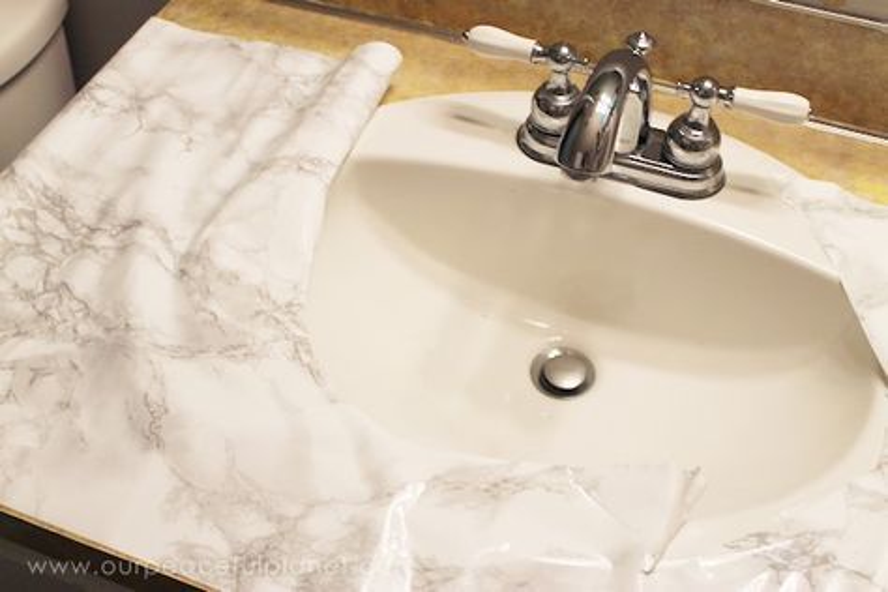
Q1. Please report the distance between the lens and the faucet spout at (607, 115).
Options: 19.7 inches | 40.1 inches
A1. 40.1 inches

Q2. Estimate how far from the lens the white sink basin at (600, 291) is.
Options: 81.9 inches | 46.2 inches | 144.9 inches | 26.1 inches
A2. 46.2 inches

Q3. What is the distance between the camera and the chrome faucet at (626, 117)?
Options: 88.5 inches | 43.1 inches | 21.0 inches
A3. 43.1 inches

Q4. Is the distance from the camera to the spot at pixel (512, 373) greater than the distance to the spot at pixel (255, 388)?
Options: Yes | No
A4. Yes

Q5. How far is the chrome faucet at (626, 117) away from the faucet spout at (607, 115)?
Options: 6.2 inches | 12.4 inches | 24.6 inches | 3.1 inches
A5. 3.1 inches

